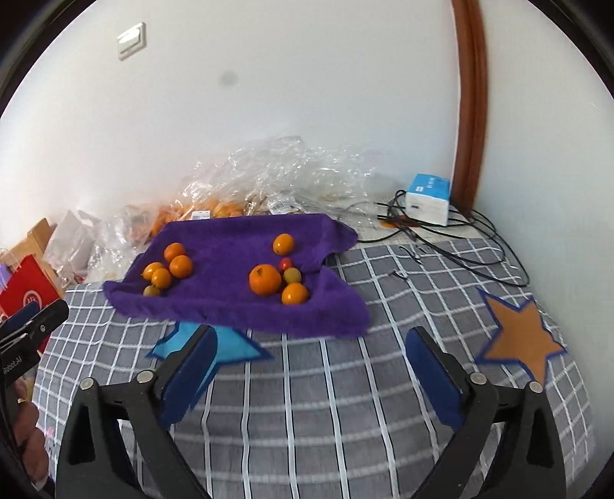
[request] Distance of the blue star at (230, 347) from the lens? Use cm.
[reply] 25.4 centimetres
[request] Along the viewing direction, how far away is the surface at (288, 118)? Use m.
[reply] 0.445 metres
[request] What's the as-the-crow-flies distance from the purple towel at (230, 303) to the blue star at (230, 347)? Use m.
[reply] 0.053 metres
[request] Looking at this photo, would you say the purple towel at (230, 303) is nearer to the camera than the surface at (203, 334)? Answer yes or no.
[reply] No
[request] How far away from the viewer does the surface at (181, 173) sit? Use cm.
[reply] 49.6 centimetres
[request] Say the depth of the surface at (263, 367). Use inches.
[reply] 9.3 inches
